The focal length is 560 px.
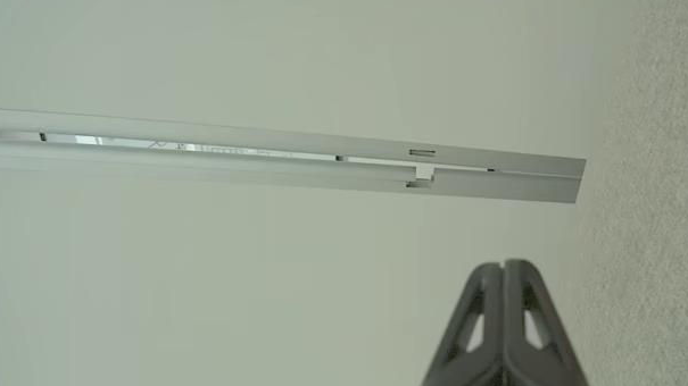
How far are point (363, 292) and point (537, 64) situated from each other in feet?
1.420

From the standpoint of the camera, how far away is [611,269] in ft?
1.023

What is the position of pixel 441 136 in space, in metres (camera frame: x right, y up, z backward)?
(0.133, 0.076, -0.769)

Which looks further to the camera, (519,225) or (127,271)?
(127,271)

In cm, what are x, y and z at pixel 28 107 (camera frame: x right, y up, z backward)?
(-38.2, 10.4, -81.5)

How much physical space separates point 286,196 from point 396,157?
0.541 ft

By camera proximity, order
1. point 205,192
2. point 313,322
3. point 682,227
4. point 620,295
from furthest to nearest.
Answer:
point 313,322
point 205,192
point 620,295
point 682,227

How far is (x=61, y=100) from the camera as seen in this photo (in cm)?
80.6

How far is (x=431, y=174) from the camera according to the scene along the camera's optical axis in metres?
0.787

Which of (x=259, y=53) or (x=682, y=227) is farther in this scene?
(x=259, y=53)

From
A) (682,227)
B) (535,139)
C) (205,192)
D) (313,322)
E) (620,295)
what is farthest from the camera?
(313,322)

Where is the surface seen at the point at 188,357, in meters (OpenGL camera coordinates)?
(-0.245, -0.269, -0.977)

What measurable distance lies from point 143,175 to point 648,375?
2.362ft

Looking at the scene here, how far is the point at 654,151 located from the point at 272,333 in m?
0.767

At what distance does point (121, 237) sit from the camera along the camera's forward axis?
0.881 m

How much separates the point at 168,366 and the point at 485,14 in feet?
2.427

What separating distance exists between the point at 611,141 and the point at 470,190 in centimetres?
44.6

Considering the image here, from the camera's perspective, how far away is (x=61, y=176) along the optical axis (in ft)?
2.767

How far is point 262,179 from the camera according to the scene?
32.32 inches

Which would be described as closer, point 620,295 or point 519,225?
point 620,295

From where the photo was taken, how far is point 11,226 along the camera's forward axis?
0.886 m

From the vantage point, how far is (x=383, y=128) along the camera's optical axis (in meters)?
0.777

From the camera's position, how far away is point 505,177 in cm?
77.9
